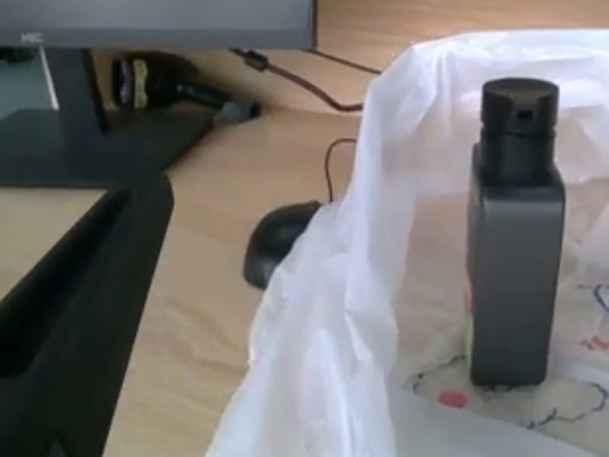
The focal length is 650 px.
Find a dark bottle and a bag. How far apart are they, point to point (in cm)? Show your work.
Dark bottle: pixel (515, 181), depth ≈ 27.4 cm
Bag: pixel (366, 446), depth ≈ 22.7 cm
Gap across the image ≈ 11.3 cm
Depth gap = 27.4 − 22.7 = 4.7 cm
Distance = √(gap across the image² + depth gap²) = √(11.3² + 4.7²) = 12.2 cm
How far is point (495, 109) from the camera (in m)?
0.271
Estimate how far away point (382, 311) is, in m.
0.266
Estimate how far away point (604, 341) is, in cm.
34.6
